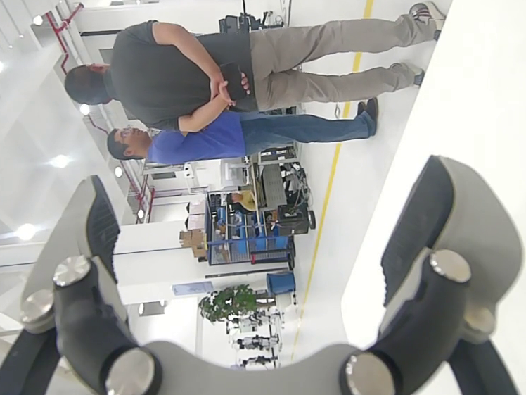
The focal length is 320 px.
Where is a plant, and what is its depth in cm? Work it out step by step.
Position in the image: (237, 299)
Endpoints: (200, 311), (255, 295)
Span in the image = sqrt((255 - 200)**2 + (311 - 295)**2) = 57 px
Actual span ~ 108.4 cm
Depth = focal length * actual span / span in the image = 320 * 108.4 / 57 = 608.6 cm
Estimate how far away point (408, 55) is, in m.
1.62
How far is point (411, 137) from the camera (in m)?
0.46
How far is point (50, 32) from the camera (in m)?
4.56
